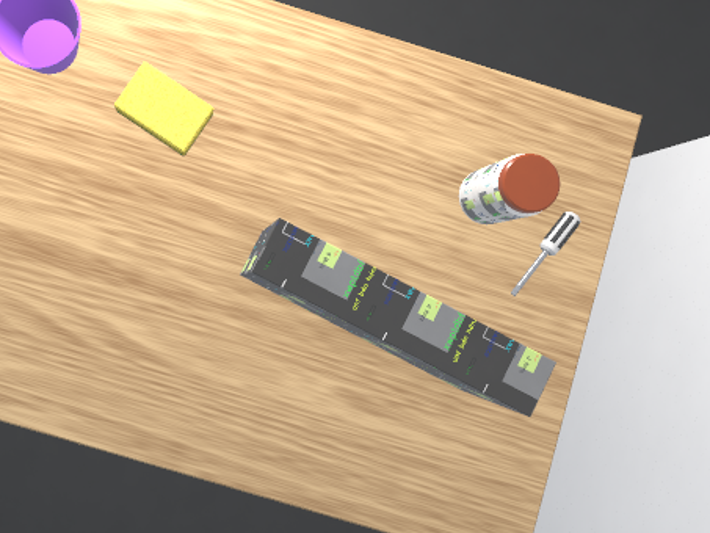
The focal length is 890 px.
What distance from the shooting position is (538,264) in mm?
1002

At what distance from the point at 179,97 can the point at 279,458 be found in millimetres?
401

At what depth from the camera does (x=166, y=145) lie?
940 millimetres

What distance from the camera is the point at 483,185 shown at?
91.4 centimetres

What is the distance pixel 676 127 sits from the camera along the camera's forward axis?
1.957 metres

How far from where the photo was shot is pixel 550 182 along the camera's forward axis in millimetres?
875

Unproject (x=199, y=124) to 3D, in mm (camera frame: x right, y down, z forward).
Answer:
(-164, -151, 922)

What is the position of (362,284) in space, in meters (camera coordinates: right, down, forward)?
(0.006, 0.015, 0.776)

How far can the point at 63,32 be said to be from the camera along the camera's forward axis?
923mm

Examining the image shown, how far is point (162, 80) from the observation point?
3.004ft

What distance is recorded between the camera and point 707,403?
0.944 m

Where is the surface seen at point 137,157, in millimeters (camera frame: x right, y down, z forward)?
(-236, -118, 939)

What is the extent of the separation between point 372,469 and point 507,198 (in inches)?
13.00

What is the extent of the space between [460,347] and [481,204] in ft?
0.650

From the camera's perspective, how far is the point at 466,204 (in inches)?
38.45
